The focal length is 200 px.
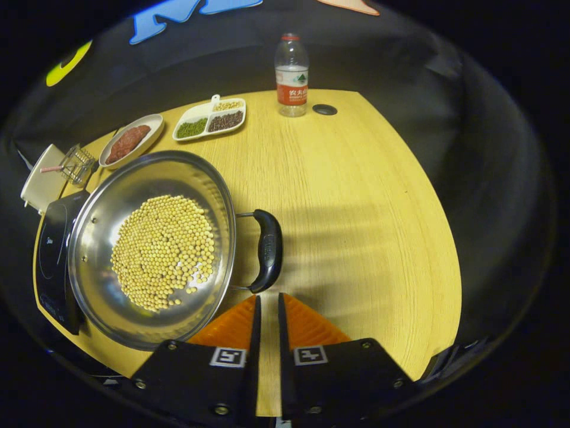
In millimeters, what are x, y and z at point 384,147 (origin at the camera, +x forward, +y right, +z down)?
(306, 191, -141)

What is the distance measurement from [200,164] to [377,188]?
24.5cm

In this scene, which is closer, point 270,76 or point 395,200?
point 395,200

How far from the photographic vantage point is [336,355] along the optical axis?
2.23 inches

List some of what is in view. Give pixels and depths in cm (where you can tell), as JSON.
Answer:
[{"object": "pale wood-grain table", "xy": [360, 207], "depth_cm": 24.4}, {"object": "clear plastic bottle", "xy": [291, 75]}, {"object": "flat black induction cooktop", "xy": [54, 255]}]

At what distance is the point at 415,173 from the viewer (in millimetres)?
277

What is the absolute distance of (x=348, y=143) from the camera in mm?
309

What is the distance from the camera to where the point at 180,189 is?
0.785 ft

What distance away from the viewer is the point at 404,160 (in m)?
0.29

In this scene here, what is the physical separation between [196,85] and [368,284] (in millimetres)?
623

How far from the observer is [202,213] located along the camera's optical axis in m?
0.23

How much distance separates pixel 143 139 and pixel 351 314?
1.905 ft

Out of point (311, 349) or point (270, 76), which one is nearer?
point (311, 349)

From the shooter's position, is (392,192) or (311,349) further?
(392,192)

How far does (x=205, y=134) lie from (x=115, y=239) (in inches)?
10.68

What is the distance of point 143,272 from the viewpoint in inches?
7.62

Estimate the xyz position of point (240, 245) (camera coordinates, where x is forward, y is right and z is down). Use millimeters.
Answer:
(222, -54, 44)

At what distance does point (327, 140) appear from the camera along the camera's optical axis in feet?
1.03
